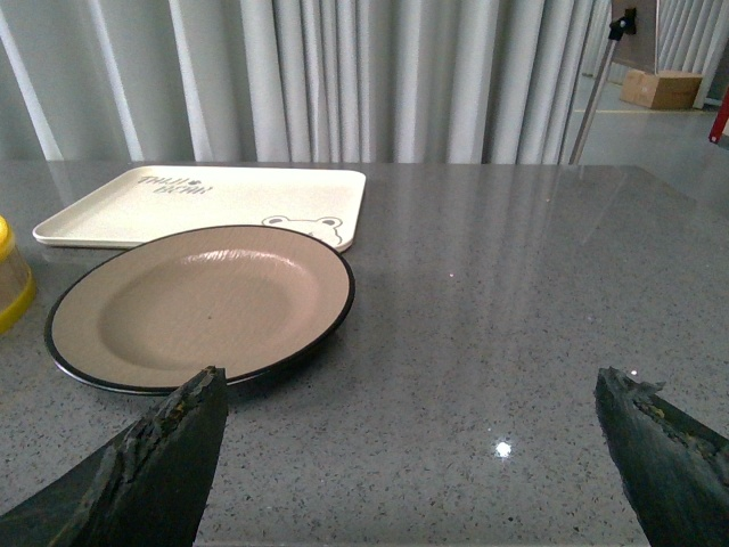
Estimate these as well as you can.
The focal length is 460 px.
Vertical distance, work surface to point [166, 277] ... 0.03 metres
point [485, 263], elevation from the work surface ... 0.00 metres
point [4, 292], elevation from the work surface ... 0.03 metres
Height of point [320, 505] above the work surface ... 0.00 metres
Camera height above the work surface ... 0.23 metres
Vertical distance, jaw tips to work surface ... 0.16 metres
